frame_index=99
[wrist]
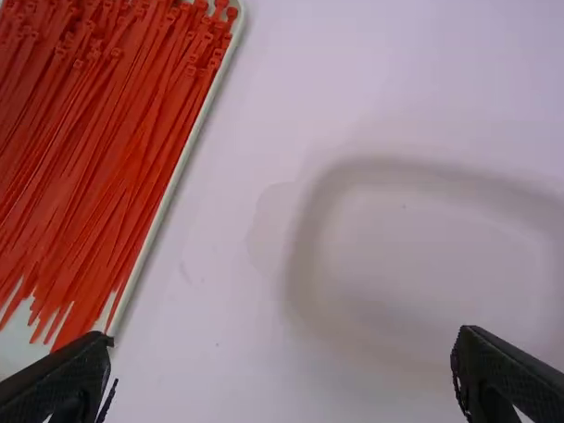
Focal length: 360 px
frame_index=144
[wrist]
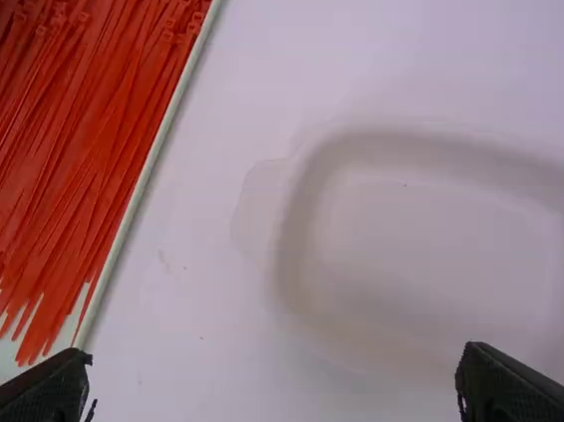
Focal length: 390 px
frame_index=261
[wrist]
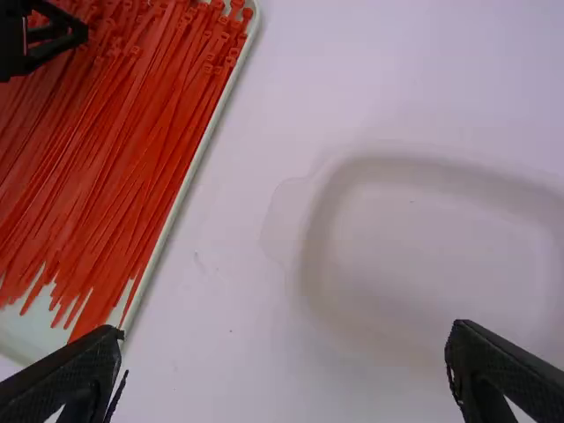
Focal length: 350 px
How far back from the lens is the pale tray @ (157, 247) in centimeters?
Roughly 28 centimeters

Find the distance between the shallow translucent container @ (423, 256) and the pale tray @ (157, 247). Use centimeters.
Roughly 21 centimeters

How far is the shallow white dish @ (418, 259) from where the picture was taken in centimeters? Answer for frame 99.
Roughly 25 centimeters

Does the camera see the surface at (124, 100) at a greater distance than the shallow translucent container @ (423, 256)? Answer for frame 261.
Yes

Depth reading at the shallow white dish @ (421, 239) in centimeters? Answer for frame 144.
Roughly 25 centimeters

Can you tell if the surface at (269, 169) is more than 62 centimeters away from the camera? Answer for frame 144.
No

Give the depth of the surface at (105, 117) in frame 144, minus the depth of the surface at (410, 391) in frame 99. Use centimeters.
6 centimeters

